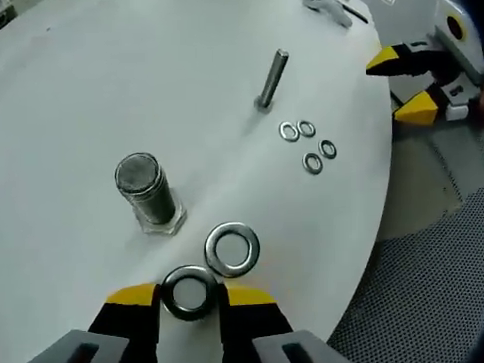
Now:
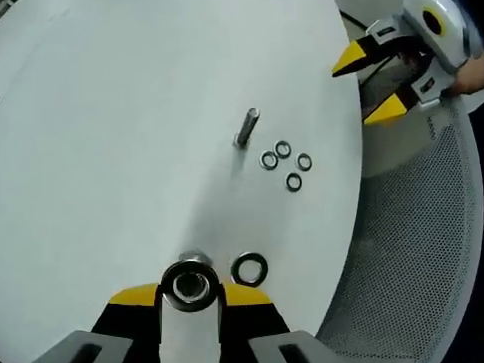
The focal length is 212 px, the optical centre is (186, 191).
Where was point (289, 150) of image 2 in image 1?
[313, 132]
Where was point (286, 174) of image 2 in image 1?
[306, 152]
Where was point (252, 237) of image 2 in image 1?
[251, 205]
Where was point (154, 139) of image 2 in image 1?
[173, 80]
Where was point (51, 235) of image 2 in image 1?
[29, 141]
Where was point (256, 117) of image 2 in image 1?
[283, 59]
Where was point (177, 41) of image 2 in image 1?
[226, 25]
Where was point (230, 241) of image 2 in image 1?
[221, 200]
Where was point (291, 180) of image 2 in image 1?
[311, 160]
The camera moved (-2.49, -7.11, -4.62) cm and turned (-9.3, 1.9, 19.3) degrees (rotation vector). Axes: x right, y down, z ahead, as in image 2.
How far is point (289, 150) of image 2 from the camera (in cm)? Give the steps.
Same point in image 1: (313, 132)
Lens distortion: too large to triangulate
Depth by eye ≈ 19.8 cm
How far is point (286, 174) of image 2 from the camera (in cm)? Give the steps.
Same point in image 1: (306, 152)
Lens distortion: too large to triangulate
Depth by eye ≈ 19.5 cm
